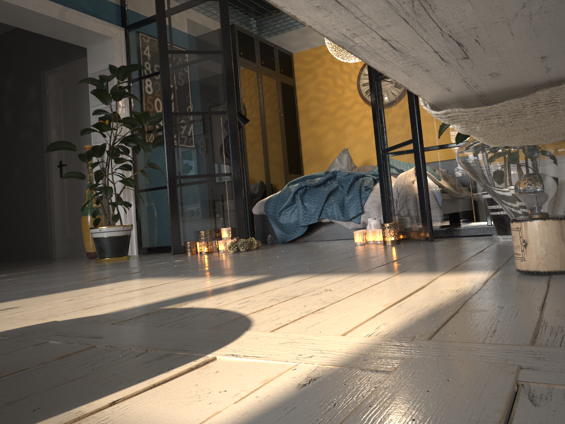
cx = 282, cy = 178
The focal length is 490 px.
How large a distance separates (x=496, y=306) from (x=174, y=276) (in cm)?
161

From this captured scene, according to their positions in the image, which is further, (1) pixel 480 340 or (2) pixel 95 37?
(2) pixel 95 37

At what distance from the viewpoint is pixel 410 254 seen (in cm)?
241

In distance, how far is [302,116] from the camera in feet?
23.1

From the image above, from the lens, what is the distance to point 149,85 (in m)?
4.94

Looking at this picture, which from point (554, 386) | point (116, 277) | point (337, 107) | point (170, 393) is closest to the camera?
point (554, 386)

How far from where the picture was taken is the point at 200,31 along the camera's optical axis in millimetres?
4361

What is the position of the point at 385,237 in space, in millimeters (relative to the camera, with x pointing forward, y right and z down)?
(3176, 669, 380)

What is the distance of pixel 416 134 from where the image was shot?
3.10m

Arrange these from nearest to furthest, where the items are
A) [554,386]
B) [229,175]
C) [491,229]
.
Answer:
[554,386], [491,229], [229,175]

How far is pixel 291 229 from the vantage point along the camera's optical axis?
4514 mm

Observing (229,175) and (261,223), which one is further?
(261,223)

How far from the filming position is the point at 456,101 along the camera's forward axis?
63 cm

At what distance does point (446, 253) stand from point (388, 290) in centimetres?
103

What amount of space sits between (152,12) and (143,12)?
134mm

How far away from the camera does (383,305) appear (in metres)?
1.16

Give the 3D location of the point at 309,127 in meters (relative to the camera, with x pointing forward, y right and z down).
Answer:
(6.99, 0.38, -0.73)

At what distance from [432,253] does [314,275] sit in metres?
0.76

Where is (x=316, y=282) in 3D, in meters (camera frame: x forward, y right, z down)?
(1.68, 0.12, 0.36)

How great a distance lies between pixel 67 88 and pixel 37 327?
5.34 meters

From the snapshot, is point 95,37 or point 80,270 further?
point 95,37

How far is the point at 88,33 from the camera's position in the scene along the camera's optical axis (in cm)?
486

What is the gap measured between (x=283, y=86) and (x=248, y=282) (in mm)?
5212
